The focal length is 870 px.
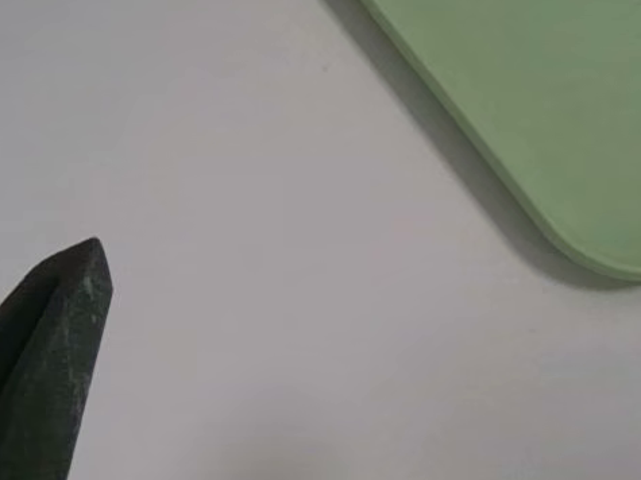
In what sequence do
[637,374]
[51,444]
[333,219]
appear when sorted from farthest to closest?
1. [333,219]
2. [637,374]
3. [51,444]

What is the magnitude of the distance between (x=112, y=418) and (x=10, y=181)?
0.083 metres

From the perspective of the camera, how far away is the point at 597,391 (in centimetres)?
24.5

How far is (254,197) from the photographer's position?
27.0cm

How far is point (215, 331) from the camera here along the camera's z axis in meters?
0.254

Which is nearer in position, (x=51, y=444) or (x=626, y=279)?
(x=51, y=444)

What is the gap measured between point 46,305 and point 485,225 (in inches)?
7.11

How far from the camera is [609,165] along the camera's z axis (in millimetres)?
270

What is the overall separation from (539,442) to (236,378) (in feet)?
0.288

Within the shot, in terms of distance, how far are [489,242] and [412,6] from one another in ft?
0.282

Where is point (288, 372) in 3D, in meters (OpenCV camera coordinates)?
(-0.009, 0.038, 0.249)

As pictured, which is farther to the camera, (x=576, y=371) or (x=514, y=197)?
(x=514, y=197)

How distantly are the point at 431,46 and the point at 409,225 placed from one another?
0.063 meters

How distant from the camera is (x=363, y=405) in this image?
0.245 meters

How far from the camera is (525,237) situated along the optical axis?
263 mm

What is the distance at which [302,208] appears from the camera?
10.58 inches

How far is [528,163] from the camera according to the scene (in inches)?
10.64

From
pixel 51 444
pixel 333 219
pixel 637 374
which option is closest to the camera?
pixel 51 444

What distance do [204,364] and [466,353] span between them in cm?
7.6

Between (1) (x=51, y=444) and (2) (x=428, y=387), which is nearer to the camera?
(1) (x=51, y=444)

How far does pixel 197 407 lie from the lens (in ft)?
0.808

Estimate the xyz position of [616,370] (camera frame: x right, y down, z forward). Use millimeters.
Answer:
(86, 38, 247)

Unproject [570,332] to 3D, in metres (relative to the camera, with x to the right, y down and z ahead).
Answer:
(0.074, 0.027, 0.252)
